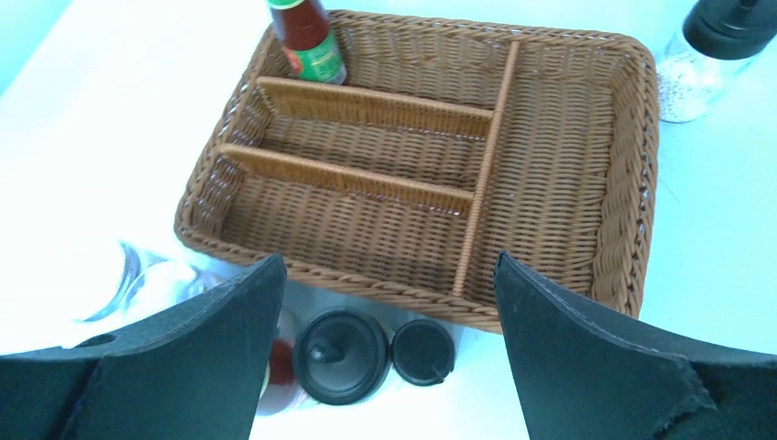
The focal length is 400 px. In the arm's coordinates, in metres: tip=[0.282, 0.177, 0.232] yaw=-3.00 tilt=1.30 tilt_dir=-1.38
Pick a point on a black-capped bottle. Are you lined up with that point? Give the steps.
Black-capped bottle: pixel (344, 356)
Where the gripper would land if lowered vertically: (421, 317)
Gap right in the image: about -0.048 m
Gap up in the image: about -0.023 m
Image right, in the arm's axes = (cos(yaw), sin(yaw)) = (cos(-3.00), sin(-3.00)) = (-0.990, -0.141)
Image up, in the arm's axes = (-sin(yaw), cos(yaw)) = (0.141, -0.990)
Move = gap right * image right + gap up * image up = -0.048 * (-0.990, -0.141) + (-0.023) * (0.141, -0.990) = (0.044, 0.030) m
Target = tip + move = (0.282, 0.177) + (0.044, 0.030) = (0.326, 0.207) m
Length of the move = sqrt(0.044^2 + 0.030^2) = 0.053 m
Lined up (within 0.02 m)? 0.053 >= 0.02, so no
